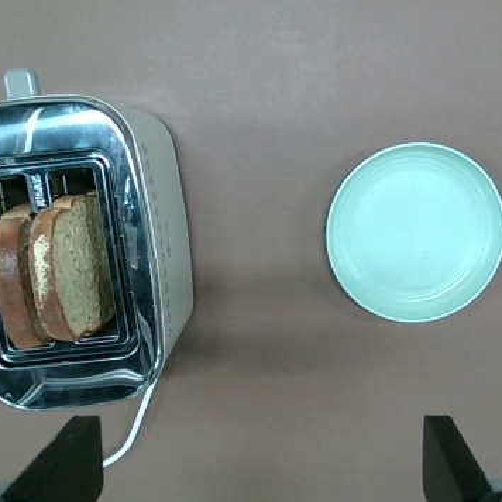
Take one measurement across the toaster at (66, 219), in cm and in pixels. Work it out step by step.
Real size ≈ 24.3 cm
Endpoints: (48, 97), (94, 402)
Size in the image = √((94 − 48)² + (402 − 97)²) = 308 px
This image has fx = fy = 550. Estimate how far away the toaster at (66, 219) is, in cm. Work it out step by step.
Depth = focal length × real size / size in the image = 550 × 24.3 / 308 = 43.4 cm
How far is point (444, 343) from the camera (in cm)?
63.9
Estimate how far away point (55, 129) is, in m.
0.41
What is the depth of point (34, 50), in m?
0.57
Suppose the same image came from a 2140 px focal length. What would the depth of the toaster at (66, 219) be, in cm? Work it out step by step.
Depth = focal length × real size / size in the image = 2140 × 24.3 / 308 = 168.8 cm
